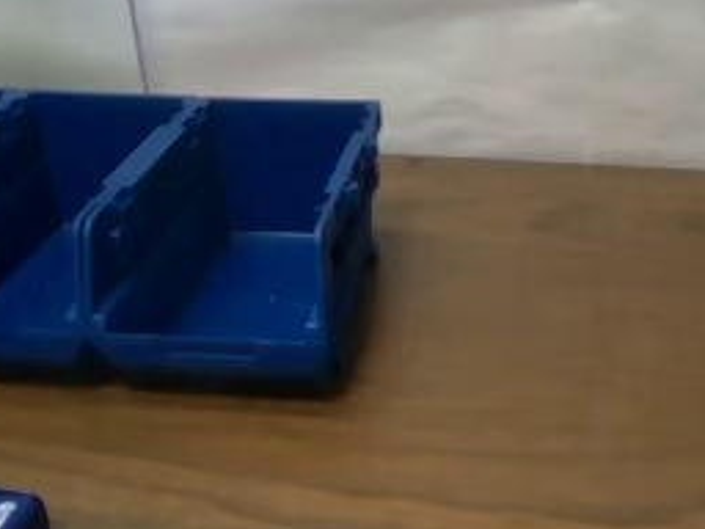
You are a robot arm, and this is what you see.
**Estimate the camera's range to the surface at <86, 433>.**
386 millimeters or so.

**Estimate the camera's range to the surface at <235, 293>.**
471 millimeters or so.

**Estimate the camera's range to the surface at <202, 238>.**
479 millimeters or so.

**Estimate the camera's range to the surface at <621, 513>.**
323 millimeters or so.

